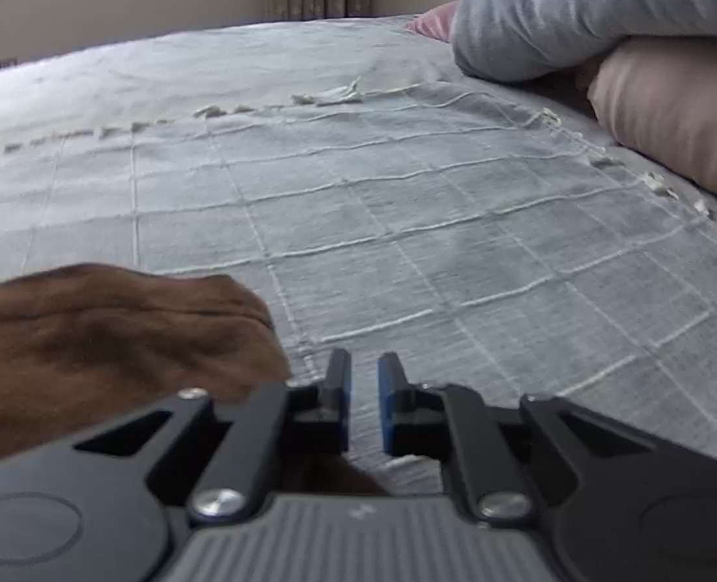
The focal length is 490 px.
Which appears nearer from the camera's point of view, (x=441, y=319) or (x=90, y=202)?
(x=441, y=319)

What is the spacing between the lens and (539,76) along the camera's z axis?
534 millimetres

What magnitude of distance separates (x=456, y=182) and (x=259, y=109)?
0.22 meters

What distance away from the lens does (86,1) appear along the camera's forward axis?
1445 millimetres

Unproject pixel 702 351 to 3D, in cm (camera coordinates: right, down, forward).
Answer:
(16.8, 3.3, 19.5)

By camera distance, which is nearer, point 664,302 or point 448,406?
point 448,406

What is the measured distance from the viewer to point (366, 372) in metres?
0.19

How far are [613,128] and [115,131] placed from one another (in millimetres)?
479

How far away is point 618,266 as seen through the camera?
0.25m

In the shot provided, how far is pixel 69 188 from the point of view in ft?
1.00

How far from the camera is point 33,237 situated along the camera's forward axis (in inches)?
9.99

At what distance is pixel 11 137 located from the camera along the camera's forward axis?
0.39 metres

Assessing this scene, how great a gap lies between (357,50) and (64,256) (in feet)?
2.01

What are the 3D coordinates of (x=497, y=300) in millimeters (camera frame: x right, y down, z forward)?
(66, 5, 227)

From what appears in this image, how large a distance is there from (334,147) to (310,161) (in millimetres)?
33

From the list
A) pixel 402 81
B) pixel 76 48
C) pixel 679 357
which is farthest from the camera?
pixel 76 48

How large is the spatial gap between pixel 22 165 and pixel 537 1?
0.55 metres

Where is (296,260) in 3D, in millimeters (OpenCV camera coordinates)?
(-32, -15, 248)

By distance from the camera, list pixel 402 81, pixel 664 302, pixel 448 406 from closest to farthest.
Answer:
pixel 448 406 < pixel 664 302 < pixel 402 81

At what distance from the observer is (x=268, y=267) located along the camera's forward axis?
0.24 meters

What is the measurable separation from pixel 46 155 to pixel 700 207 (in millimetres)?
553

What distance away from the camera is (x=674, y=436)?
0.16 metres

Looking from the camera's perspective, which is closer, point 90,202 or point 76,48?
point 90,202
